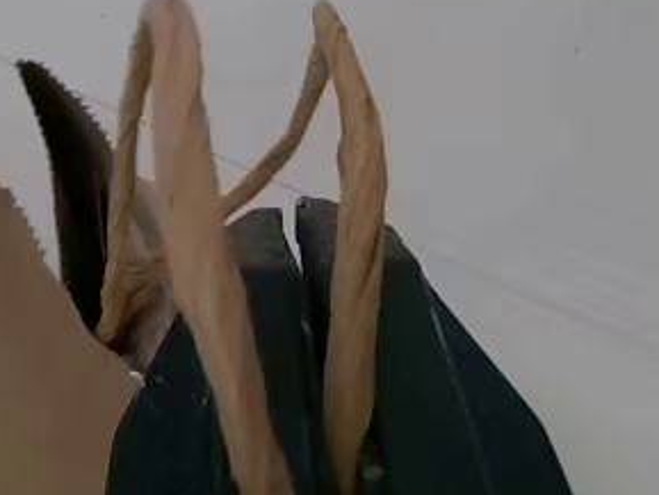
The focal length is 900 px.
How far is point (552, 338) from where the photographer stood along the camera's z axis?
0.322m

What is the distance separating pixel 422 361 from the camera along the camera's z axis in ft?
0.231

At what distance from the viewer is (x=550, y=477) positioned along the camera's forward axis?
6.8cm

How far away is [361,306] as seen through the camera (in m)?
0.071
